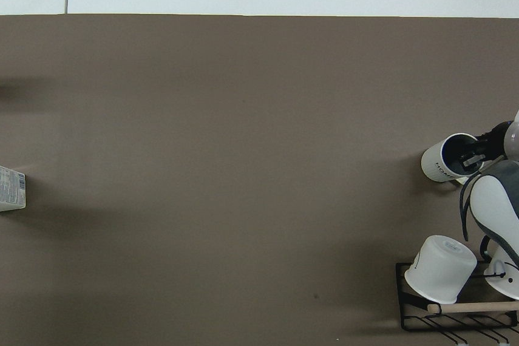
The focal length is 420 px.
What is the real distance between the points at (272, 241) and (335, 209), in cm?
14.5
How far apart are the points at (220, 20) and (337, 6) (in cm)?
25.6
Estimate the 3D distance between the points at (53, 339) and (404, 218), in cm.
74.0
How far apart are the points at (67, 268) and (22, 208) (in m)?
0.153
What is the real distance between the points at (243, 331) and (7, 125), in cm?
65.1
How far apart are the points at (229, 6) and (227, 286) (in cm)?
59.9
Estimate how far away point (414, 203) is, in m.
0.849
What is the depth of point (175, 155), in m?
0.866
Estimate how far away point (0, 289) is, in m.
0.835
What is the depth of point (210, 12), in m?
0.898
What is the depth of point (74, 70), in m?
0.884
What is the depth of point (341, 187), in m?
0.852
